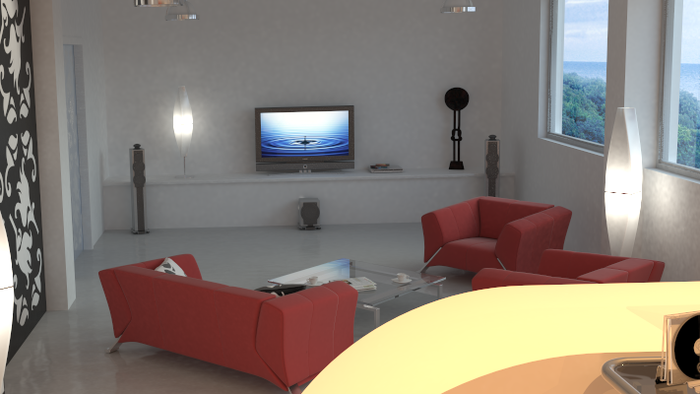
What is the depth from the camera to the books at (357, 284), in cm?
760.6
